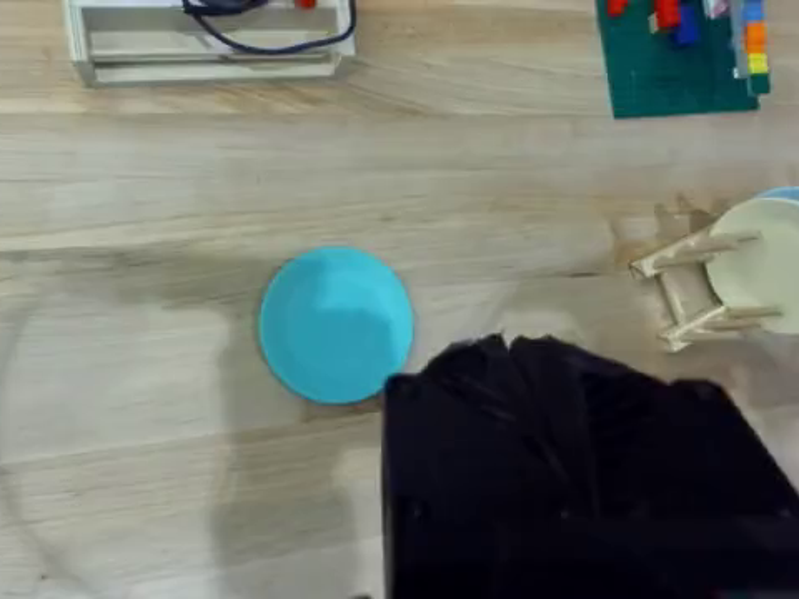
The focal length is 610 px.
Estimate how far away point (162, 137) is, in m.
0.429
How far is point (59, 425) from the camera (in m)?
0.401
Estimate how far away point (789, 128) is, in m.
0.584
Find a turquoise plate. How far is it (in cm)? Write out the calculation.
Pixel: (337, 325)
Edges: (257, 325), (413, 325)
Size in pixels = 413 - 257 = 156 px
Real size ≈ 11.7 cm
Distance from the camera = focal length * real size / size in pixels = 610 * 11.7 / 156 = 45.8 cm
